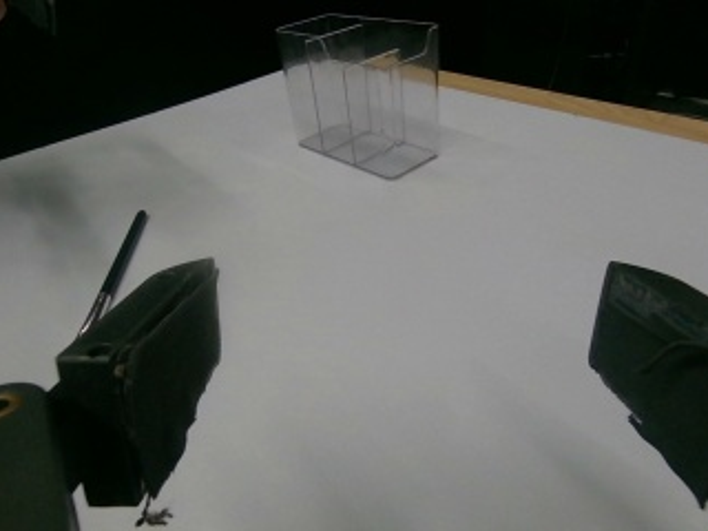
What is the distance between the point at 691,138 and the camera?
0.408 m

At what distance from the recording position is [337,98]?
375 millimetres

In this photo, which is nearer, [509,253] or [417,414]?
[417,414]

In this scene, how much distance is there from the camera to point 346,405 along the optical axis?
0.702 feet

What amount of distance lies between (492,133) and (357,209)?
0.517 feet

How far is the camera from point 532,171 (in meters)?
0.361

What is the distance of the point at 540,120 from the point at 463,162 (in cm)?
10.7

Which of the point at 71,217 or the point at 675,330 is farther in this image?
the point at 71,217

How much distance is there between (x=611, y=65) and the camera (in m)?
1.610

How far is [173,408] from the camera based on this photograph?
0.245 ft

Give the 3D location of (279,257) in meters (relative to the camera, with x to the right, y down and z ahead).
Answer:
(-0.048, -0.005, 0.310)

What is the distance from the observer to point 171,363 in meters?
0.074

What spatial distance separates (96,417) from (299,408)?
0.158 metres

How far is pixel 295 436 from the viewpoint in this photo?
0.670 ft

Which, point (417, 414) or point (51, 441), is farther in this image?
point (417, 414)

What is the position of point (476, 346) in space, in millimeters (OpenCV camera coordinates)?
(59, 39, 232)

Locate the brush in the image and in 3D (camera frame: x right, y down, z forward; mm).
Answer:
(113, 271), at (-156, 4, 312)

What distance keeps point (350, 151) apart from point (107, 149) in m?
0.276
